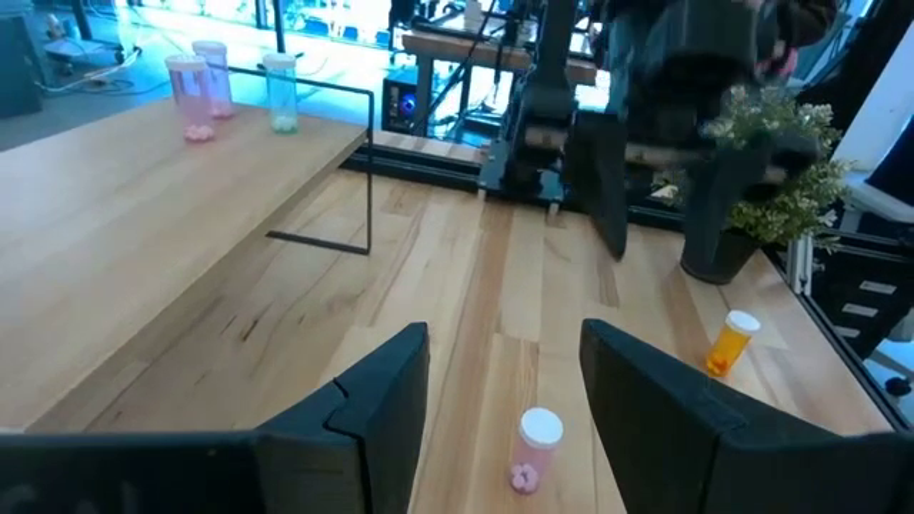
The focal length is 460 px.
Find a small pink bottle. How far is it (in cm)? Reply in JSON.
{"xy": [540, 423], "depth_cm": 29.0}
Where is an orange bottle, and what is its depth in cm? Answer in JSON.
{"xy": [740, 326], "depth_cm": 40.8}
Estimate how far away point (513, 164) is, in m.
0.675
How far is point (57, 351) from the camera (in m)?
0.182
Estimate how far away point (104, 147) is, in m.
0.337
